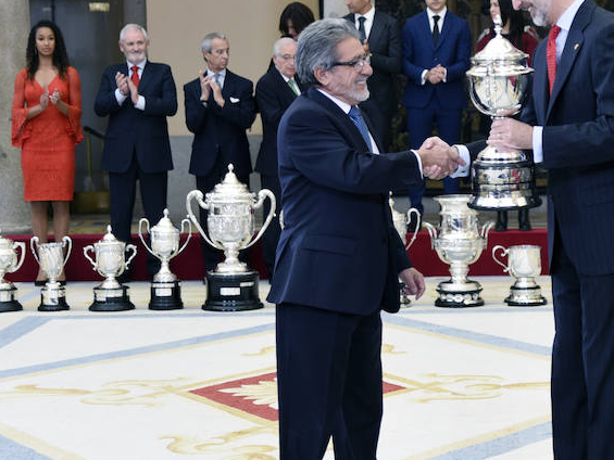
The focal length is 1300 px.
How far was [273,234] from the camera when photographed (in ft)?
29.2

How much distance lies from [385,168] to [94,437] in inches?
81.8

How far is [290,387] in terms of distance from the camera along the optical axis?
372 cm

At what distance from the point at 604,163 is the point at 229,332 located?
4052 mm

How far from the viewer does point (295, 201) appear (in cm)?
373

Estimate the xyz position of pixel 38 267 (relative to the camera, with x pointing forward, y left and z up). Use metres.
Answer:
(9.65, 1.96, -0.28)

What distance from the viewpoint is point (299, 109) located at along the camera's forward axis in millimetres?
3697

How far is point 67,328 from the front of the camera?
768 centimetres

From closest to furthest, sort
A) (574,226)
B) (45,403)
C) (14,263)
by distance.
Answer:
(574,226) < (45,403) < (14,263)

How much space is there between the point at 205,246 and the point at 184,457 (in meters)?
4.49

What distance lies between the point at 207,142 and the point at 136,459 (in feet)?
15.1

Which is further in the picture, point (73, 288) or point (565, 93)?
point (73, 288)

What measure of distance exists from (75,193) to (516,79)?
10768mm

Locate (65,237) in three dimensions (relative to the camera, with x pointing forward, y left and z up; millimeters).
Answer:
(8859, 1619, -48)

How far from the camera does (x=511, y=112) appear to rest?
382 cm

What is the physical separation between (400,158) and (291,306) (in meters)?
0.52

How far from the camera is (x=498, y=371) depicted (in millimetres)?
6121

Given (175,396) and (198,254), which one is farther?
(198,254)

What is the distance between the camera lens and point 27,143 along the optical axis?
364 inches

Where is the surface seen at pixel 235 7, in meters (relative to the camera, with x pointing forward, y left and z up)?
(12.81, 0.70, 2.18)

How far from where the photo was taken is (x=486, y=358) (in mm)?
6443

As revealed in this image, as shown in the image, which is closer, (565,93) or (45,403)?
(565,93)

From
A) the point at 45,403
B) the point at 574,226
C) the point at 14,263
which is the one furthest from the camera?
the point at 14,263
